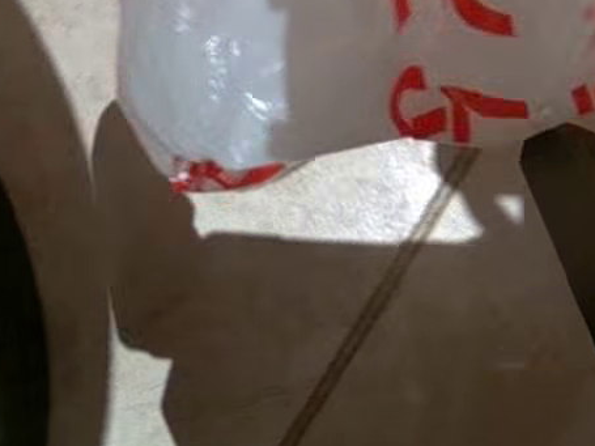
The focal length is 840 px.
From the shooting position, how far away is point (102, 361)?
0.200m

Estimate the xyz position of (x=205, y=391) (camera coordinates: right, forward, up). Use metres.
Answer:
(-0.022, 0.195, -0.039)

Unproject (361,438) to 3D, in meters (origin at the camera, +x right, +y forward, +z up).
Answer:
(0.013, 0.187, -0.046)

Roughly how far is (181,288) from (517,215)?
0.074 meters

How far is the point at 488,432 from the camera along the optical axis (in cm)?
18.1

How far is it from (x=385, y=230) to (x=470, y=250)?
0.017 meters

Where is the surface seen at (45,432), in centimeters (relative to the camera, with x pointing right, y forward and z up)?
(-6.2, 20.3, -5.2)

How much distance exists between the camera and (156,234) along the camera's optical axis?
0.638ft

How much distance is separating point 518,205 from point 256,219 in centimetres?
5.4

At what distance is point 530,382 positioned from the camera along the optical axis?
17.8cm

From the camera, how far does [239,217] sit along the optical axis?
0.189m

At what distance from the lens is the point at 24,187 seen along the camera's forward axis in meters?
0.202

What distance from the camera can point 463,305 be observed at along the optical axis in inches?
7.10

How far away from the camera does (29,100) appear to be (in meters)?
0.199

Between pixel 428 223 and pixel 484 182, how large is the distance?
0.045 ft

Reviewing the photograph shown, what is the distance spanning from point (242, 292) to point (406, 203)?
1.62 inches

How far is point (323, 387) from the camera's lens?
0.189 metres

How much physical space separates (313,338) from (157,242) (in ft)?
0.136
